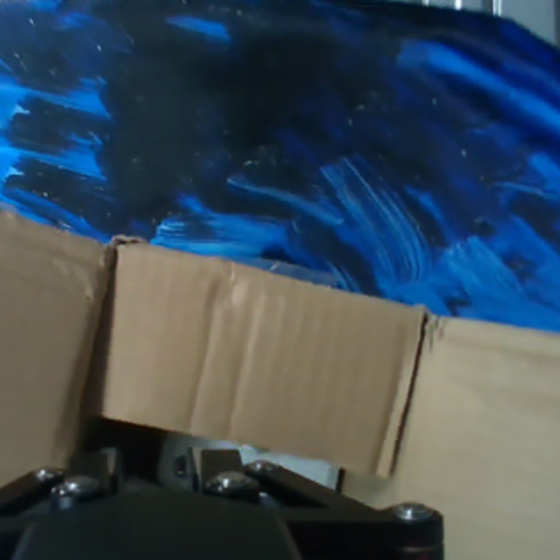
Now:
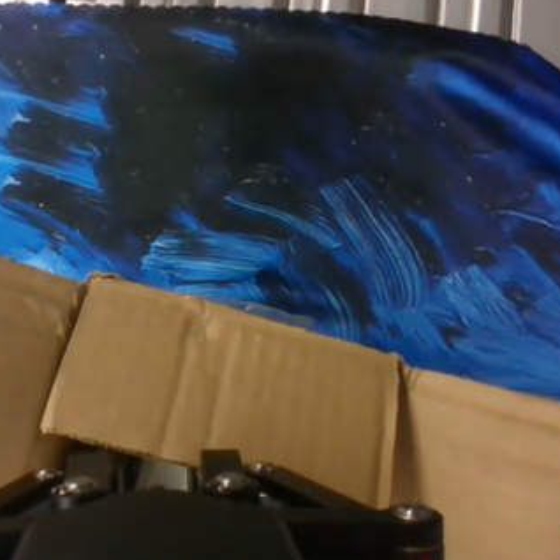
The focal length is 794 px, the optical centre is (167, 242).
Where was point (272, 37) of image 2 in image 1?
[264, 23]
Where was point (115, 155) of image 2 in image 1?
[116, 143]
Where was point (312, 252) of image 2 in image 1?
[315, 230]
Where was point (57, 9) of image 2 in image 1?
[52, 3]
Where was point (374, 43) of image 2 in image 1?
[363, 25]
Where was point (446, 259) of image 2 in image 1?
[447, 232]
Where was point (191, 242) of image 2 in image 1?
[196, 224]
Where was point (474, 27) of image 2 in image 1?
[458, 6]
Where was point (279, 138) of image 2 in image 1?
[276, 120]
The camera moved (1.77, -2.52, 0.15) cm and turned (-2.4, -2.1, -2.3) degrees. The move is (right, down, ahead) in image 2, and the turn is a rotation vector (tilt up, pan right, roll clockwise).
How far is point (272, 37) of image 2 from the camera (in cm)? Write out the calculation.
In image 1: (264, 23)
Lens distortion: small
Corrected for the turn = (264, 23) rotated by (2.4, 2.1, 2.3) degrees = (305, -10)
Disparity in y = -10 − 37 = -47 px
Pixels from centre = -10 − 242 = -252 px
Depth = (focal length × move down − pixels from centre × move ahead) ÷ disparity = (794 × (-2.52) − (-252) × 0.15) ÷ (-47) = (-2000.88 − (-37.8)) ÷ (-47) = -1963.08 ÷ (-47) = 41.8 cm
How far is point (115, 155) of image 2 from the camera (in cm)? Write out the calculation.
In image 1: (116, 143)
Lens distortion: small
Corrected for the turn = (116, 143) rotated by (2.4, 2.1, 2.3) degrees = (150, 108)
Disparity in y = 108 − 155 = -47 px
Pixels from centre = 108 − 242 = -134 px
Depth = (focal length × move down − pixels from centre × move ahead) ÷ disparity = (794 × (-2.52) − (-134) × 0.15) ÷ (-47) = (-2000.88 − (-20.1)) ÷ (-47) = -1980.78 ÷ (-47) = 42.1 cm
